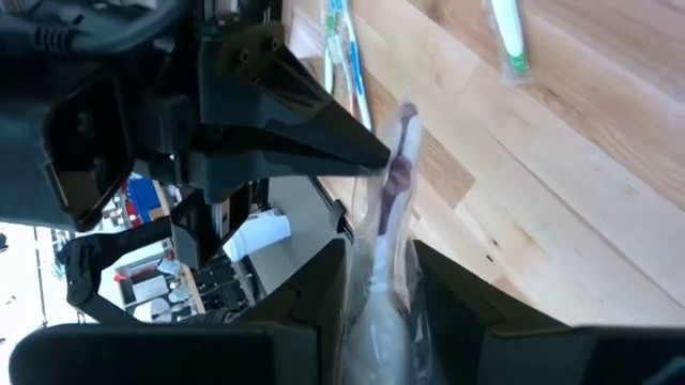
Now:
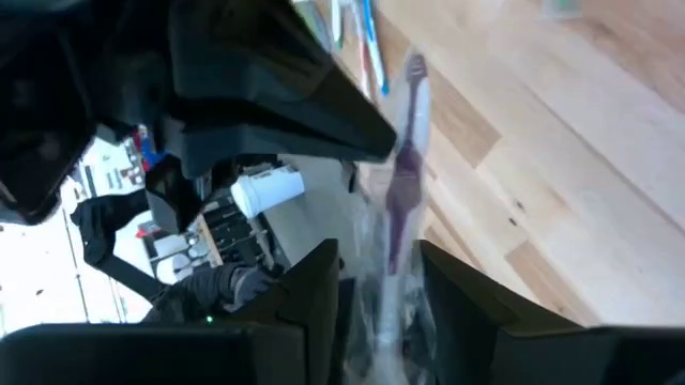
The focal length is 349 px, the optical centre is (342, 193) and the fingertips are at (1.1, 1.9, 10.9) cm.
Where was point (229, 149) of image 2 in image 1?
[245, 174]
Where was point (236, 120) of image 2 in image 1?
[250, 147]
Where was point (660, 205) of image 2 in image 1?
[611, 240]
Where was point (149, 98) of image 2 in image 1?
[179, 131]
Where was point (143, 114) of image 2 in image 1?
[174, 144]
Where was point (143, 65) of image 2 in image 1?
[176, 102]
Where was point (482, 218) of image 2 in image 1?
[463, 256]
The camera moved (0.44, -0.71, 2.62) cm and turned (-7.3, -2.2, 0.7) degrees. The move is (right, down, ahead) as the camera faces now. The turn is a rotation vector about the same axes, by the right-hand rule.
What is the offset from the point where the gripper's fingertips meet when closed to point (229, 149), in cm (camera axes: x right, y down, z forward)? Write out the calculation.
Match in image 1: (245, 174)
Lens distortion: small
Corrected for the turn = (245, 174) rotated by (7.3, 2.2, -0.7) degrees = (257, 130)
Shift in x = 257 − 229 = 28 px
Pixels from centre = 257 − 342 = -85 px
Depth = (focal length × move right − pixels from centre × move ahead) / shift = (349 × 0.44 − (-85) × 2.62) / 28 = (153.56 − (-222.7)) / 28 = 376.26 / 28 = 13.4 cm
Right of the camera = (x − centre x) × depth / focal length = (229 − 342) × 13.4 / 349 = -4.3 cm
Down from the camera = (y − centre y) × depth / focal length = (149 − 193) × 13.4 / 349 = -1.7 cm
Offset = (right, down, depth) − fingertips = (-4.3, -1.7, 13.4) − (1.1, 1.9, 10.9) = (-5.4, -3.6, 2.5) cm
Between the fingers? no
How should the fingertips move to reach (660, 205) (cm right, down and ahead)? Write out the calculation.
Match in image 1: (611, 240)
Lens distortion: small
Corrected for the turn = (611, 240) rotated by (7.3, 2.2, -0.7) degrees = (631, 193)
Shift in x = 631 − 660 = -29 px
Pixels from centre = 631 − 342 = 289 px
Depth = (focal length × move right − pixels from centre × move ahead) / shift = (349 × 0.44 − 289 × 2.62) / (-29) = (153.56 − 757.18) / (-29) = -603.62 / (-29) = 20.8 cm
Right of the camera ≈ 19.2 cm
Down from the camera ≈ 0.7 cm
Offset = (right, down, depth) − fingertips = (19.2, 0.7, 20.8) − (1.1, 1.9, 10.9) = (18.1, -1.2, 9.9) cm
Between the fingers? no
